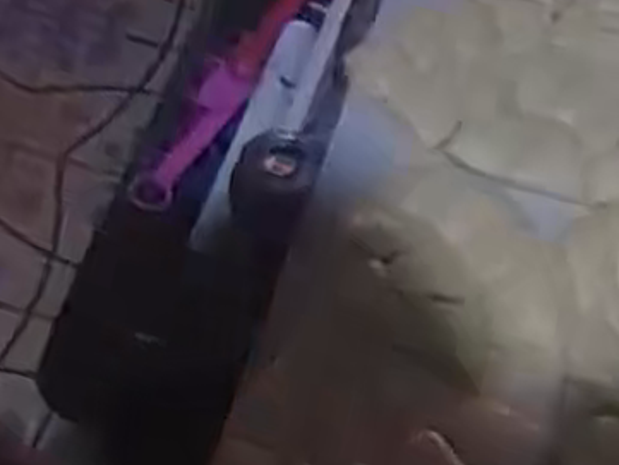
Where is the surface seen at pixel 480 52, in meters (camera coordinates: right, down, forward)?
(0.098, -0.102, 0.708)

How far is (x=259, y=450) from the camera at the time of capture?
1.838ft

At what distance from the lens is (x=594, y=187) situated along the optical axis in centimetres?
65.7

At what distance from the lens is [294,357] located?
57.7 cm

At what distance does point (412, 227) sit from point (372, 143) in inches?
2.42

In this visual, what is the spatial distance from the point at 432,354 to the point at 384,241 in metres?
0.07

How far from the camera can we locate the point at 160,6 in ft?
6.76

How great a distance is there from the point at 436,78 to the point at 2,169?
1.28 meters

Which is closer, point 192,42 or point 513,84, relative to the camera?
point 513,84

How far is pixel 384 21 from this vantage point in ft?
2.37

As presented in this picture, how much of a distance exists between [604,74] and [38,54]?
4.736 ft

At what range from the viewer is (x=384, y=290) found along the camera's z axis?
0.61 meters

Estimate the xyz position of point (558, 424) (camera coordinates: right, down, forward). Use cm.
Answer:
(11.6, 9.0, 56.8)

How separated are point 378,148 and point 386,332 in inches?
4.66

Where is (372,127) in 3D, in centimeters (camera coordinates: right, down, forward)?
(3.5, -5.6, 67.3)

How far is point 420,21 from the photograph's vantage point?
0.72m

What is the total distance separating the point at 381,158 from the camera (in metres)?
0.66

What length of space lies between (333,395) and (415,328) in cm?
5.6

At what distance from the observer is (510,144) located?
2.203 feet
